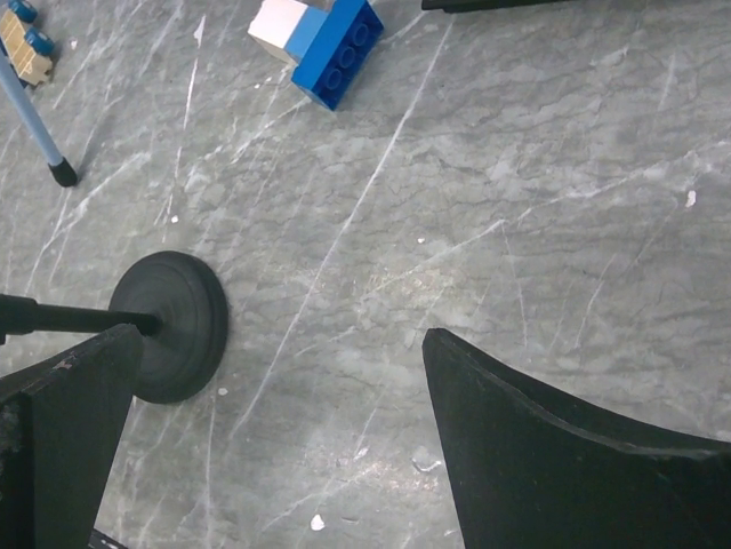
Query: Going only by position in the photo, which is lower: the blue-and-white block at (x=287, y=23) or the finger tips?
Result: The finger tips.
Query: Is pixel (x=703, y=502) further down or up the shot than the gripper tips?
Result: Down.
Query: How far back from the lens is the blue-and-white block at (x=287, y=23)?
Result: About 329 mm.
